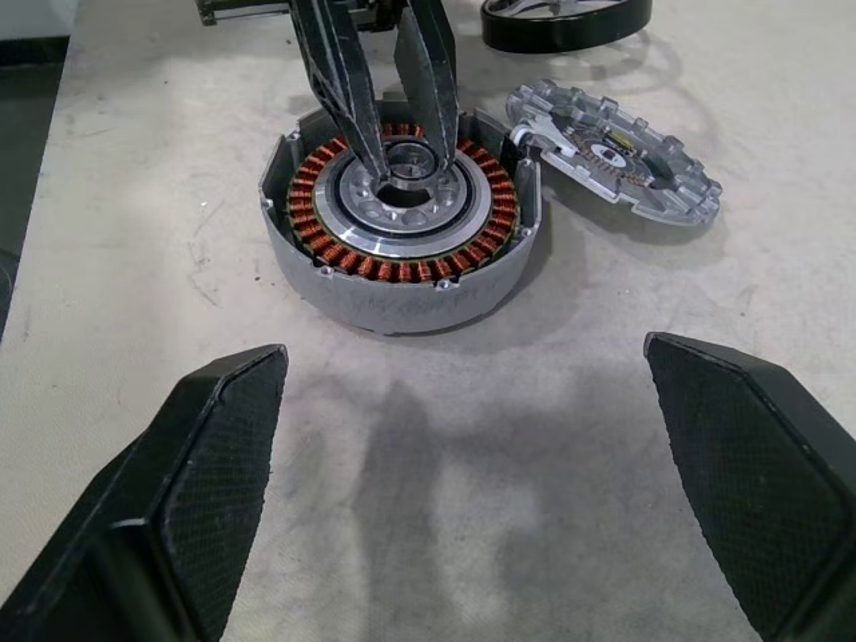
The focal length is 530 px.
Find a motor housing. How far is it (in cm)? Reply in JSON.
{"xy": [403, 286], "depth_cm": 14.3}
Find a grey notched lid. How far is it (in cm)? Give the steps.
Position in the image: (618, 150)
Edge pixels: (513, 92), (716, 214)
Apparent size = √((716 − 513)² + (214 − 92)²) = 237 px
Physical size ≈ 8.7 cm
Depth = focal length × physical size / apparent size = 530 × 8.7 / 237 = 19.5 cm
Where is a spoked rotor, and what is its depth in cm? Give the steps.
Position in the image: (562, 44)
Edge pixels: (482, 27), (642, 27)
Apparent size = 642 − 482 = 160 px
Physical size ≈ 7.3 cm
Depth = focal length × physical size / apparent size = 530 × 7.3 / 160 = 24.2 cm
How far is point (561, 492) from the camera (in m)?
0.143
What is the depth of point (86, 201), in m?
0.196
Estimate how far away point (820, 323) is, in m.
0.176
